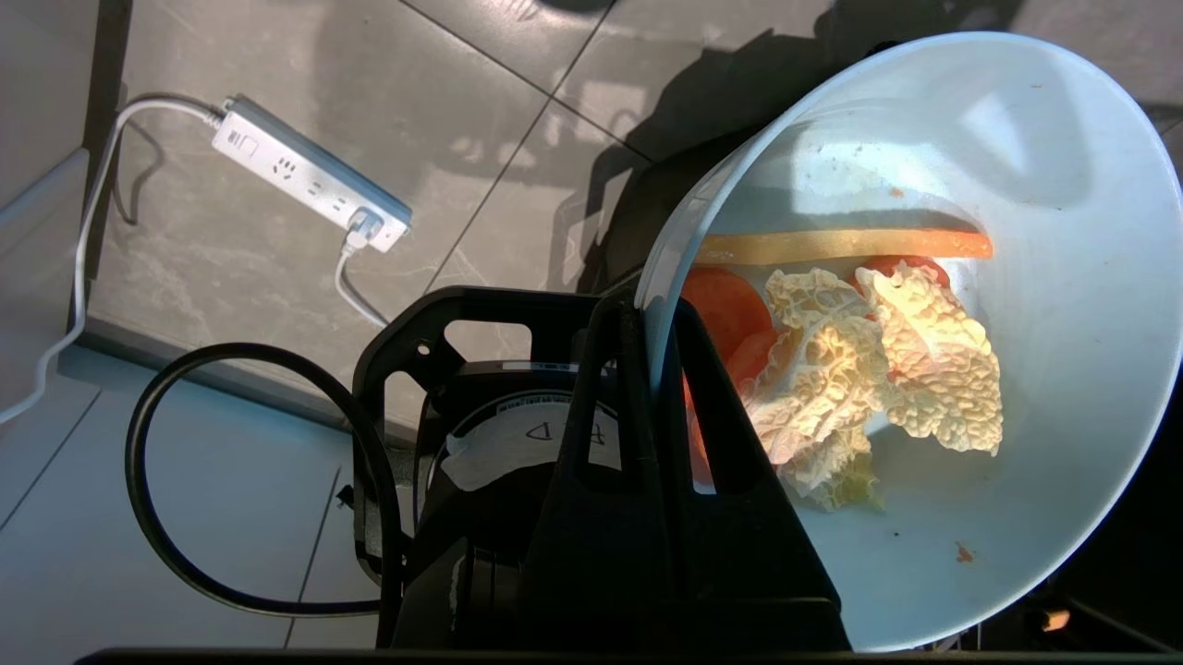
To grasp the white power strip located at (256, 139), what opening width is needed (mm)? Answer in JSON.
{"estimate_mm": 61}

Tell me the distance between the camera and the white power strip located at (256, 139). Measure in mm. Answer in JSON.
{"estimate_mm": 613}

